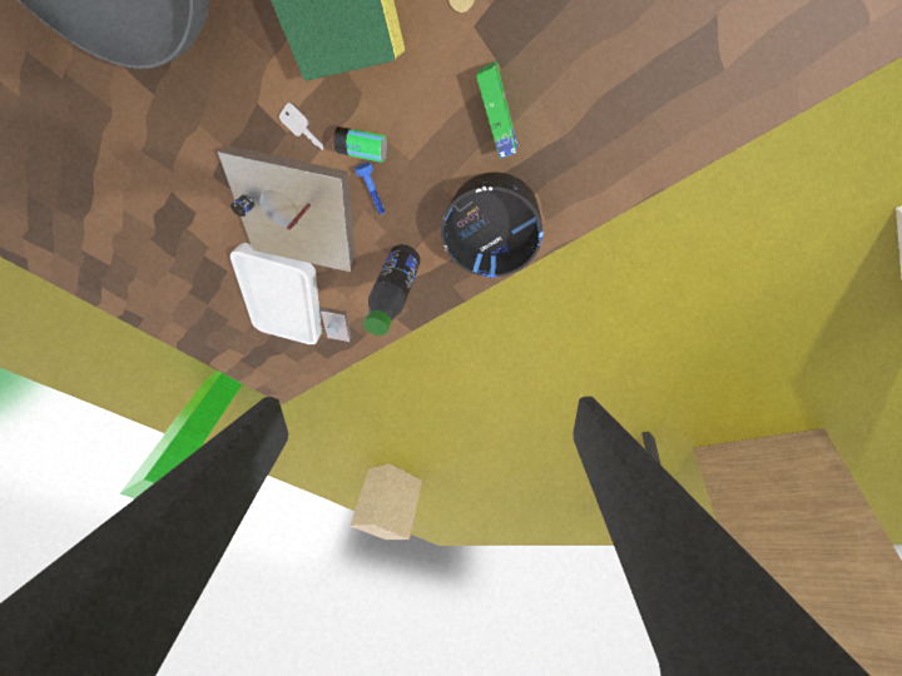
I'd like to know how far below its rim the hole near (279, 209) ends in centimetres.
0.9
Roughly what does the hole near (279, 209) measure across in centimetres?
5.0
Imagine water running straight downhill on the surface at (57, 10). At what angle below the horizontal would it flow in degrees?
79
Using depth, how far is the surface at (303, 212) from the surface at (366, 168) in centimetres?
9.5
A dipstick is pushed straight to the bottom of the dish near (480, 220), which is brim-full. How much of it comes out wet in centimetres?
4.1
